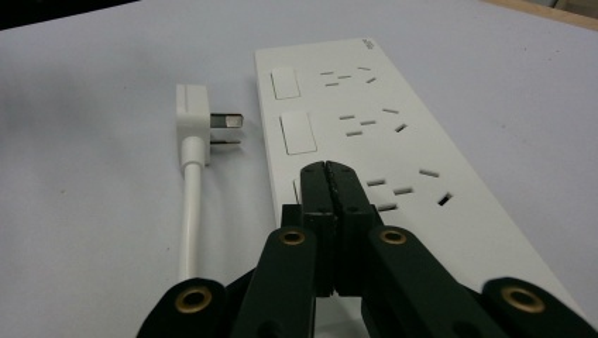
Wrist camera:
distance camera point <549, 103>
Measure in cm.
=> 19.4
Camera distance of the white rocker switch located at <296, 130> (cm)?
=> 14.6
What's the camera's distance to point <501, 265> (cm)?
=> 9.9
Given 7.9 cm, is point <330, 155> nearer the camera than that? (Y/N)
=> N
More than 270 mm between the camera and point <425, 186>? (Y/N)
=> N
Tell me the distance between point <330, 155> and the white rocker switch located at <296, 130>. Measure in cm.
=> 2.2
